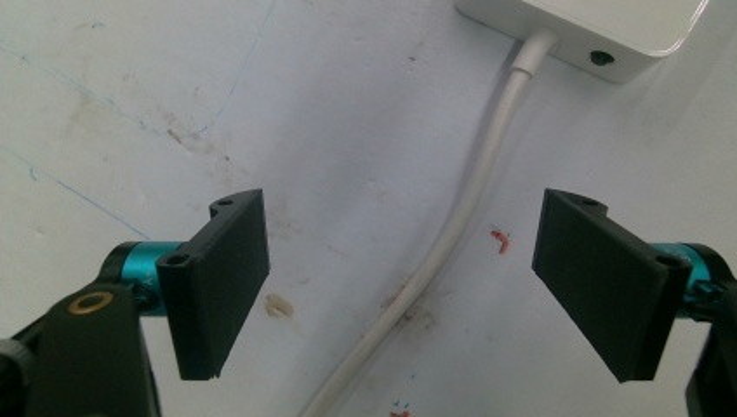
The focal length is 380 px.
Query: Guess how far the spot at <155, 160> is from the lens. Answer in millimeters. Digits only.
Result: 202
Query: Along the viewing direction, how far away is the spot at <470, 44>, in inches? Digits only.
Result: 6.7
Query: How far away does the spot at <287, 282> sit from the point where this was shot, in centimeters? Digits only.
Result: 18.9
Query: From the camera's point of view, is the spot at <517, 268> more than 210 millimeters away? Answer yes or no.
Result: no
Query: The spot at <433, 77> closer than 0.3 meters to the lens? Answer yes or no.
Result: yes
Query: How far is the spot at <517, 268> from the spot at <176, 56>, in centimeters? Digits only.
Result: 20.2
